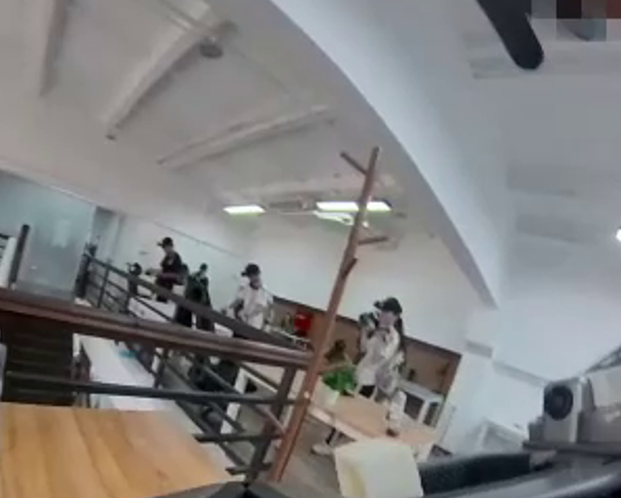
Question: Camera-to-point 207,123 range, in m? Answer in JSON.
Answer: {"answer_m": 4.29}

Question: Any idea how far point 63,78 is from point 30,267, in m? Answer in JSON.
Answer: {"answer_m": 3.23}

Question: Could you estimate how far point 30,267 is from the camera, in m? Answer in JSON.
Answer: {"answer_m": 4.23}

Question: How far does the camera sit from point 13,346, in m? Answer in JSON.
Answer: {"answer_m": 2.87}

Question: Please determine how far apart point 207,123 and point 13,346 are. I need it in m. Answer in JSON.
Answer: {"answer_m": 4.11}

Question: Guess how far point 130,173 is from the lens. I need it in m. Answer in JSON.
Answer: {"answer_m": 5.27}

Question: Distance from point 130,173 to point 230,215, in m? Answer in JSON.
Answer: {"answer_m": 2.09}

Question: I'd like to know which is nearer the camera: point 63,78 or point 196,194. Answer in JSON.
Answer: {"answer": "point 63,78"}

